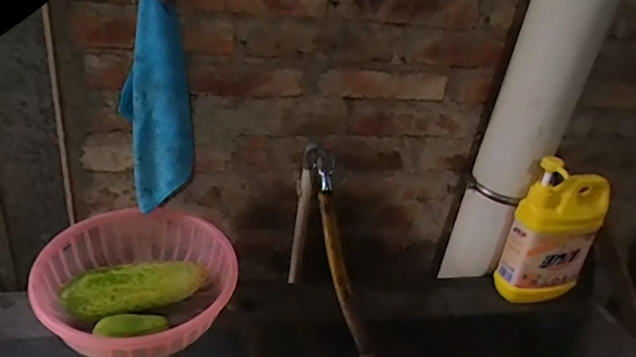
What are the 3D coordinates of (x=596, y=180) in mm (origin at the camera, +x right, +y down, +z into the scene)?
(437, 3, 789)

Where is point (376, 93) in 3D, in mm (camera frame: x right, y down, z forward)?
(95, -139, 808)

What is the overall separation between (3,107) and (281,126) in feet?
1.713

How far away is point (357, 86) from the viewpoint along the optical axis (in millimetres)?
798

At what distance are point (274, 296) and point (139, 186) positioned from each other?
27.1 cm

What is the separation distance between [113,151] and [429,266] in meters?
0.639

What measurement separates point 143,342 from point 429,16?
610mm

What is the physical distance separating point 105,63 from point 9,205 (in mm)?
474

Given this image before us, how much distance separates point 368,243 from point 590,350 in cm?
41.2

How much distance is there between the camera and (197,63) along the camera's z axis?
71.8 centimetres

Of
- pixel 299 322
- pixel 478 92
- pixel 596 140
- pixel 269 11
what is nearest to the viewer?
pixel 269 11

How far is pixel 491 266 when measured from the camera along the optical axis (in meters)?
0.864

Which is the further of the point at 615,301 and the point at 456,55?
the point at 615,301

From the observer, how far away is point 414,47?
781 mm

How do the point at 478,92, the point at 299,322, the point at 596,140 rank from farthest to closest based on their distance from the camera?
the point at 596,140, the point at 478,92, the point at 299,322

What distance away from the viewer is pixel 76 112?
70.6 centimetres

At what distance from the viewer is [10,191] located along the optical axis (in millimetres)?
958

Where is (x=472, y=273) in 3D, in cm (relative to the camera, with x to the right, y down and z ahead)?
(27.8, 17.0, 89.8)

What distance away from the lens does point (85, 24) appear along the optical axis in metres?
0.656

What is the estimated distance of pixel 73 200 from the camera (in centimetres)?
76.4

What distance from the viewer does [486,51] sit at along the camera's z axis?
2.717ft

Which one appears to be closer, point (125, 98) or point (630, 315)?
point (125, 98)

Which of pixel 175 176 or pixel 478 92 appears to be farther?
pixel 478 92
